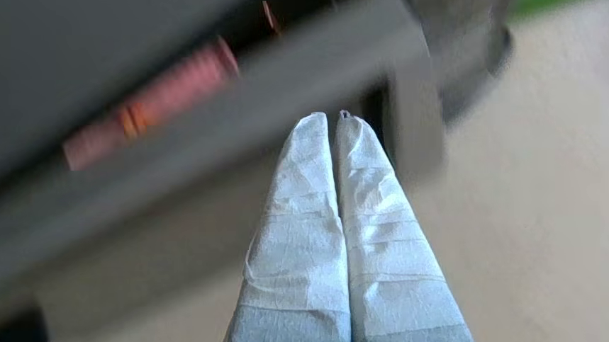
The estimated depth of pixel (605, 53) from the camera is 44.2 cm.
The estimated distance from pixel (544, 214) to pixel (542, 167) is 4.4 cm.
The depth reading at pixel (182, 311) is 47.4 cm.
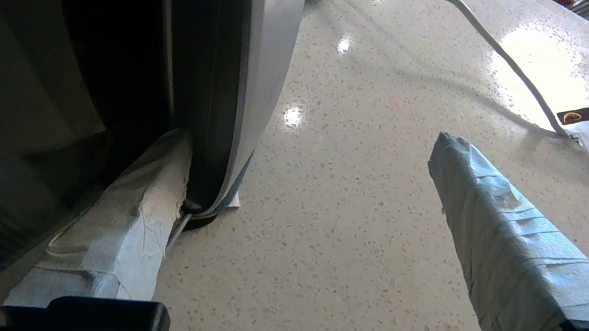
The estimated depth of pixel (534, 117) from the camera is 40.4 cm.
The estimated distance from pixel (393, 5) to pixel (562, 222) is 29.2 cm.
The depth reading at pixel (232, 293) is 23.7 cm.
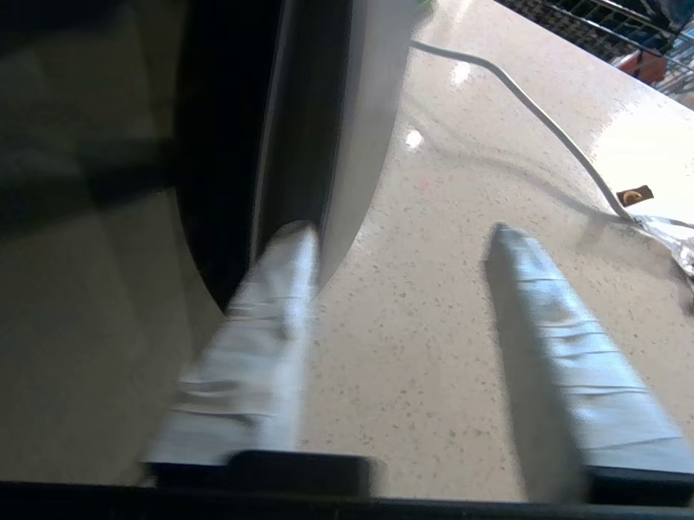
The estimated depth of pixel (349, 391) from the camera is 28.5 cm.
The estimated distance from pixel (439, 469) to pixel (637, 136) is 43.8 cm.
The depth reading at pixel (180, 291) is 29.1 cm.
